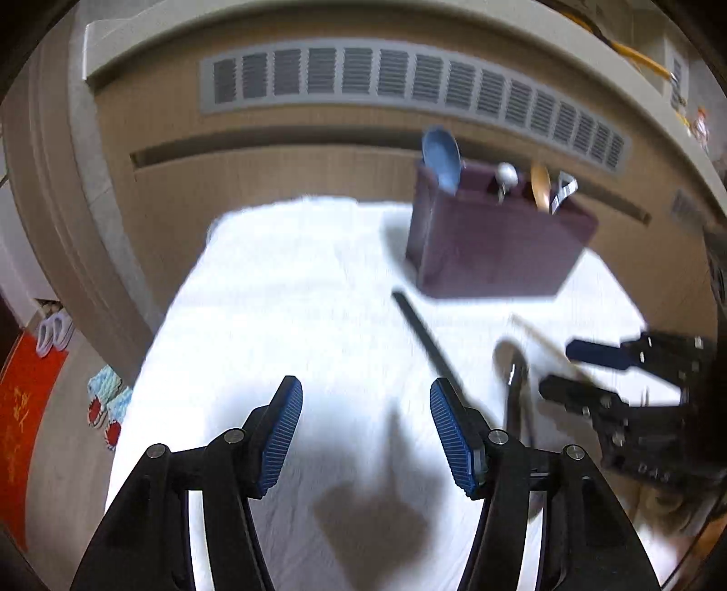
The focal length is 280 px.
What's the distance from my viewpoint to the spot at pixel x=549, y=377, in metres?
0.148 metres
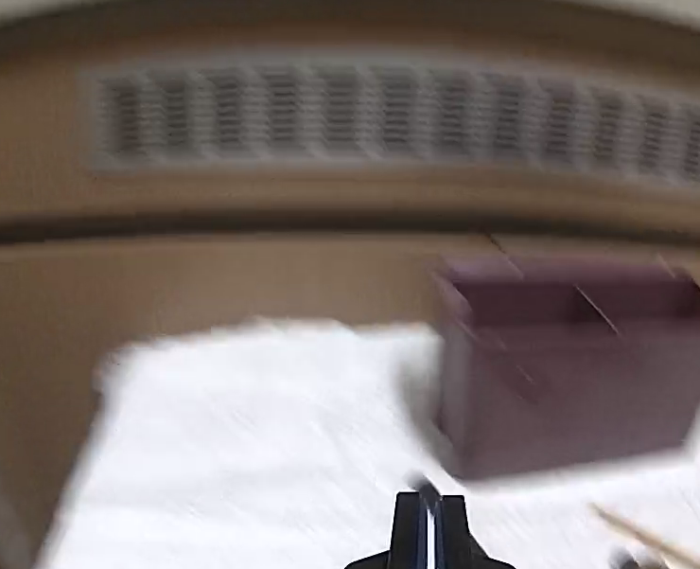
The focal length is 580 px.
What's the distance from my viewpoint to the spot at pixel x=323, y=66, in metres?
0.366 metres
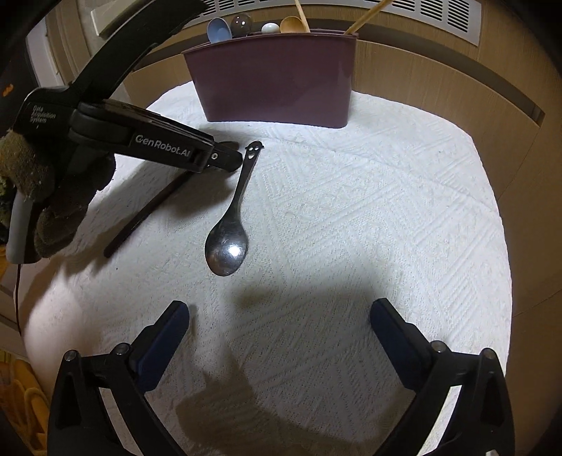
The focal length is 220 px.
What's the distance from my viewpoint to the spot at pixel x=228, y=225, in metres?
0.143 metres
